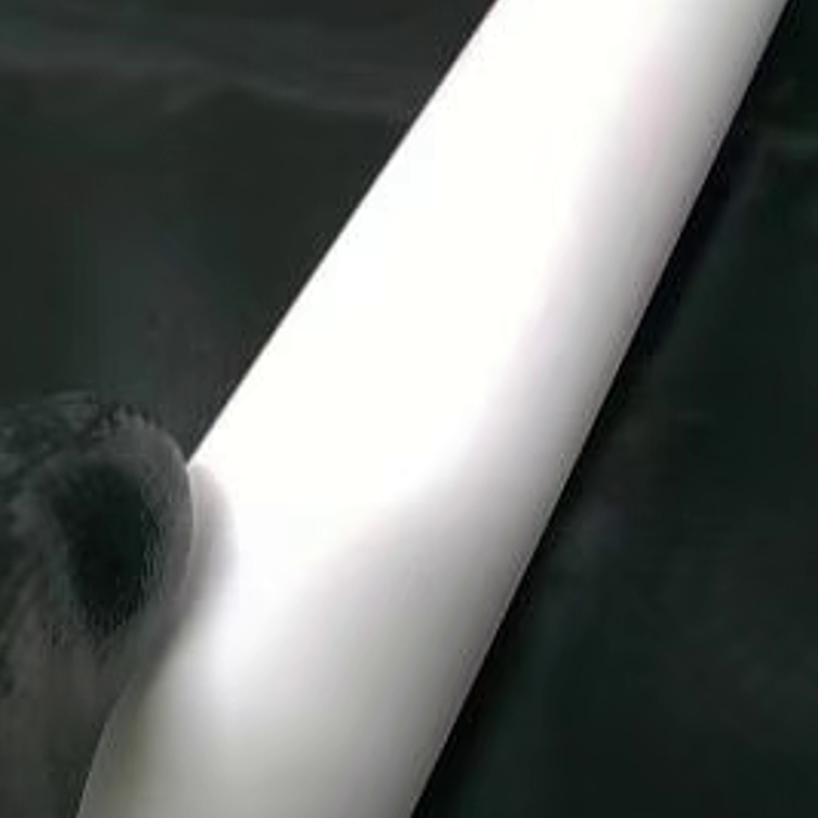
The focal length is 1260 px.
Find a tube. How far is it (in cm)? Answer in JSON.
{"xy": [390, 454], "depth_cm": 10.6}
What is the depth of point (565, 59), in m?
0.126
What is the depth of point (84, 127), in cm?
18.0
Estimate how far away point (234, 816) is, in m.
0.092
